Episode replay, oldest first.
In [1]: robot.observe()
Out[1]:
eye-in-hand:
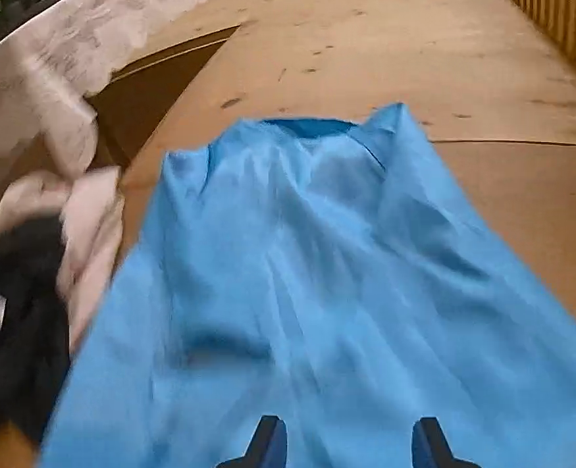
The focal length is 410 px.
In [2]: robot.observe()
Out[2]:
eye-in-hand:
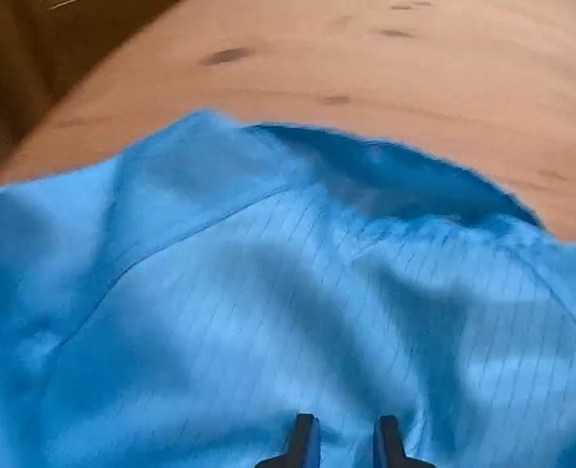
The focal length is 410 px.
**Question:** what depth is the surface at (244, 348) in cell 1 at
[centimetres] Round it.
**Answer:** 29 cm

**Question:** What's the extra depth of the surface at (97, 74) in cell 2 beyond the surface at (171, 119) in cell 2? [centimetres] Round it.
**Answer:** 10 cm

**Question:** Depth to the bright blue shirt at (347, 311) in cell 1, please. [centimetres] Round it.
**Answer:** 29 cm

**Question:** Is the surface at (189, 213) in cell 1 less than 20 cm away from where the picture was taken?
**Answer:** Nope

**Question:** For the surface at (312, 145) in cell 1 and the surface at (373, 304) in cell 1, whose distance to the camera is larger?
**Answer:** The surface at (312, 145) in cell 1

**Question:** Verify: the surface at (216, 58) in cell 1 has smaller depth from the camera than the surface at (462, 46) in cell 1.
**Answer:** Nope

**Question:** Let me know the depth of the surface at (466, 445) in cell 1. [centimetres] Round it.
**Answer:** 20 cm

